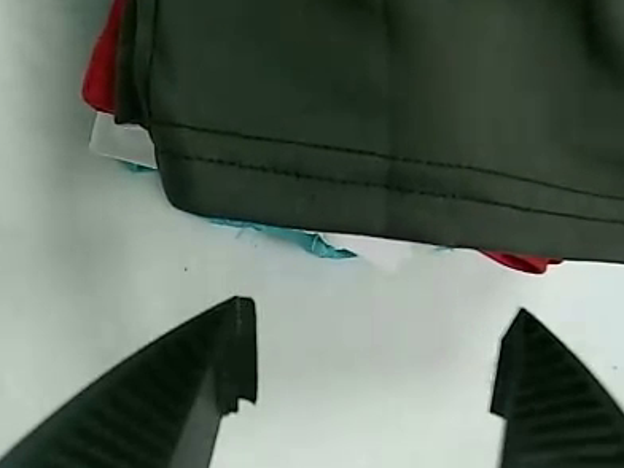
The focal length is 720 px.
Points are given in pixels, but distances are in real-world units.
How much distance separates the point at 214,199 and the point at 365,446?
0.422 feet

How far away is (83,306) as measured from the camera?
0.22m

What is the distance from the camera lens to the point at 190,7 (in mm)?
153

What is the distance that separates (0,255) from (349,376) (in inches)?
4.62

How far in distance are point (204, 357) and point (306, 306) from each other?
0.13 m

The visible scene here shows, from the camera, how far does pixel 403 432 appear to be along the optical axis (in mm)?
245

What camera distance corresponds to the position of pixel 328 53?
0.15m

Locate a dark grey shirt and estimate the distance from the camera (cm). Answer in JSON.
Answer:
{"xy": [425, 13], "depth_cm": 14.9}

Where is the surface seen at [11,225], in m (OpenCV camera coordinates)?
(-0.092, -0.003, 0.218)

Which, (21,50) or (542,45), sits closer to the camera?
(542,45)

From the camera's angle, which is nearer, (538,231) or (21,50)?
(538,231)

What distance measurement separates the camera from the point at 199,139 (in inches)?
5.82

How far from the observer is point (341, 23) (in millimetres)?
150

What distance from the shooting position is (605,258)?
182mm

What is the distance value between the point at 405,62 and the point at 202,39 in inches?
1.70

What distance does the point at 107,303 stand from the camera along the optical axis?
0.734ft

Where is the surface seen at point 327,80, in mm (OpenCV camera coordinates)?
(3, -32, 150)
